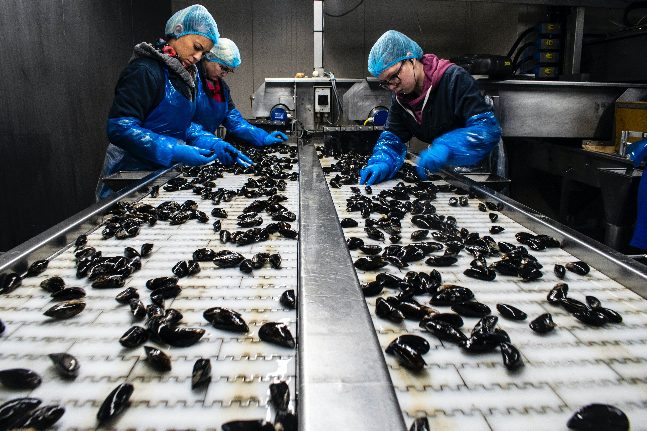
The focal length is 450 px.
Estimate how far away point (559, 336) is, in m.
0.843
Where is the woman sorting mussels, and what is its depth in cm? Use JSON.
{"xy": [164, 103], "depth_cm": 197.5}
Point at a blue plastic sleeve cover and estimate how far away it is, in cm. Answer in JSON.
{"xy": [463, 143], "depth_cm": 180.5}
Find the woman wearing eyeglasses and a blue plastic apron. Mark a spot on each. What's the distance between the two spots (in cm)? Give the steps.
Woman wearing eyeglasses: pixel (428, 110), depth ~ 201.4 cm
Blue plastic apron: pixel (158, 124), depth ~ 201.0 cm
Gap across the image ~ 121.6 cm
Depth gap = 201.4 - 201.0 = 0.4 cm
Total distance = sqrt(gap across the image**2 + depth gap**2) = sqrt(121.6**2 + 0.4**2) = 121.6 cm
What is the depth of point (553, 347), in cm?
82.0
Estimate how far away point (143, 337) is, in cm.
82.4
